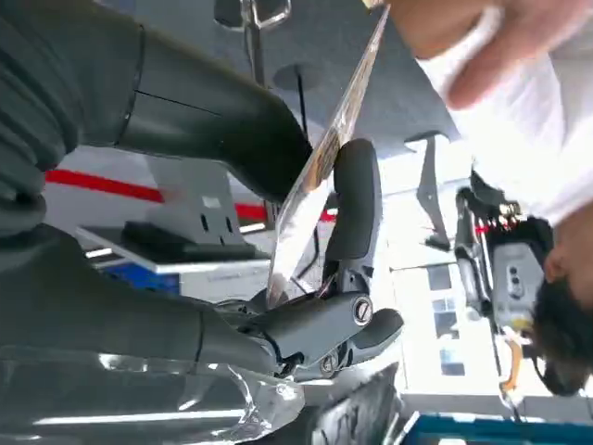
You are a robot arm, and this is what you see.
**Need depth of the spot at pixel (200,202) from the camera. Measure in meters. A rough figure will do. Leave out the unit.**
1.1

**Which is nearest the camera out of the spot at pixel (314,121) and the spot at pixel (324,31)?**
spot at pixel (324,31)

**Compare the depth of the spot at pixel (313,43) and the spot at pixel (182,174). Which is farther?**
spot at pixel (313,43)

